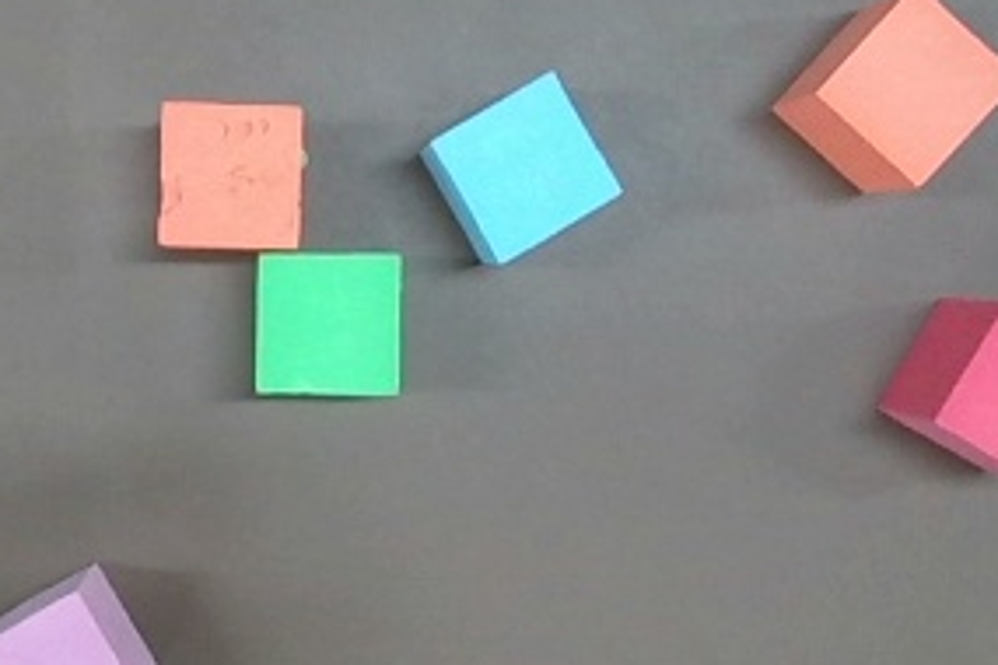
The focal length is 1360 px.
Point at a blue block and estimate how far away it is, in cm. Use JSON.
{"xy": [520, 169], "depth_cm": 56.6}
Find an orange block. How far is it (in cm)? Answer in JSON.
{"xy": [908, 82], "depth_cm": 56.2}
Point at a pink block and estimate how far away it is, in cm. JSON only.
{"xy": [992, 383], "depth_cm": 57.3}
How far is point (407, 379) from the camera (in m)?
0.632
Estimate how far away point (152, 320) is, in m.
0.630
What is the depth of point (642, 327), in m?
0.630
